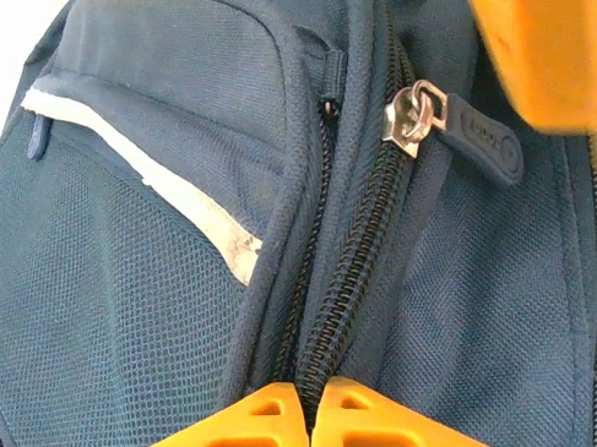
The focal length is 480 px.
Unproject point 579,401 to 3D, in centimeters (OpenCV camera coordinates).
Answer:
(6.4, 4.0, 10.6)

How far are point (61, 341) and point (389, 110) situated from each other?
11.5 cm

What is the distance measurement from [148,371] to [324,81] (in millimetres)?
76

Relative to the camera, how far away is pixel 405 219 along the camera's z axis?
3.94 inches

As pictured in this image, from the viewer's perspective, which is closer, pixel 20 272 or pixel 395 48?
pixel 395 48

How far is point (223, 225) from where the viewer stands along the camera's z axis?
10.4 cm

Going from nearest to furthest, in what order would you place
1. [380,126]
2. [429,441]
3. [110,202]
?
[429,441], [380,126], [110,202]

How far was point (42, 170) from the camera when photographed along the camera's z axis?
0.587 feet

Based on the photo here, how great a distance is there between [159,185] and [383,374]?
71 millimetres

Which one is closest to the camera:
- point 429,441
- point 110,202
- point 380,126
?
point 429,441

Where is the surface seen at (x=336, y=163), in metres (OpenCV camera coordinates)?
(0.007, -0.011, 0.092)

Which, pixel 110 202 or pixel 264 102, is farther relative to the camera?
pixel 110 202

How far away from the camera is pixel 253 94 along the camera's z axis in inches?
4.21

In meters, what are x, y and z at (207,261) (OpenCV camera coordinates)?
(-0.021, 0.009, 0.109)

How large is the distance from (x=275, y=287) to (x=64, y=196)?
107 millimetres

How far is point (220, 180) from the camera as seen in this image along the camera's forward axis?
10.7 centimetres

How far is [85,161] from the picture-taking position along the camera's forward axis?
0.157m

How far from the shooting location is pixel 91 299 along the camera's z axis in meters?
0.134

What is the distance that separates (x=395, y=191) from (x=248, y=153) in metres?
0.033

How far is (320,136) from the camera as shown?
0.095 m

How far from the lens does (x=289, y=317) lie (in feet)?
0.293
